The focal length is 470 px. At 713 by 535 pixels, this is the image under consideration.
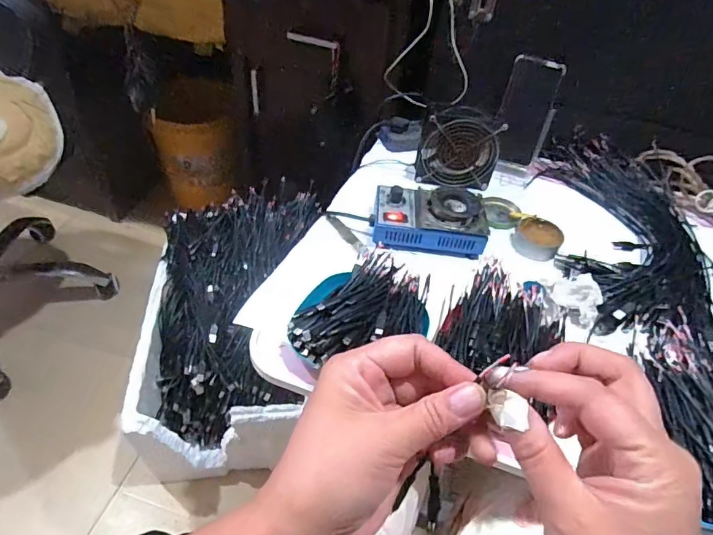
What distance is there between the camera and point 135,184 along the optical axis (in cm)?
138.8

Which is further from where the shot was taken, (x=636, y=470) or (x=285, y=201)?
(x=285, y=201)

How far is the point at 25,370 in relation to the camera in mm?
1060

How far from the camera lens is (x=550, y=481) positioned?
21.0cm

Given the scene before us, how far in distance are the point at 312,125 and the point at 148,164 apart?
69.2cm

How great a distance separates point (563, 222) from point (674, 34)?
0.331 m

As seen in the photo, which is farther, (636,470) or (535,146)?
(535,146)

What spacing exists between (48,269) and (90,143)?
0.364 m

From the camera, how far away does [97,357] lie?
1.183 m

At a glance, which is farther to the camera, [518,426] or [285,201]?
[285,201]

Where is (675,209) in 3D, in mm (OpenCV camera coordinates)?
(491, -89, 726)

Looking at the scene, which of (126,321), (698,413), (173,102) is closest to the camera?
(698,413)

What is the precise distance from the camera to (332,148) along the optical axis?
94.1 cm

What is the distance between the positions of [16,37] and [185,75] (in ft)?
1.027

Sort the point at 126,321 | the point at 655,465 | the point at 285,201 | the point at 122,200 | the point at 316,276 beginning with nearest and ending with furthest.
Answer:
1. the point at 655,465
2. the point at 316,276
3. the point at 285,201
4. the point at 126,321
5. the point at 122,200

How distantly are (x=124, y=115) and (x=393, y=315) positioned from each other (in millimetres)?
1103

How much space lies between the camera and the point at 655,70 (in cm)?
74.4

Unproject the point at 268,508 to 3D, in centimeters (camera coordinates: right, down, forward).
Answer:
(-4.1, 11.1, 21.7)

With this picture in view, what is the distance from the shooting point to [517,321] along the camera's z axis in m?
0.503

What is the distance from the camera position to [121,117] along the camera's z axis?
1255mm

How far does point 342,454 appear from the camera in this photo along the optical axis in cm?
21.7

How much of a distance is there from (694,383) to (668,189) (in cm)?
41.8

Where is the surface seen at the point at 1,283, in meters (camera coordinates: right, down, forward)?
(-0.793, 0.036, 1.055)
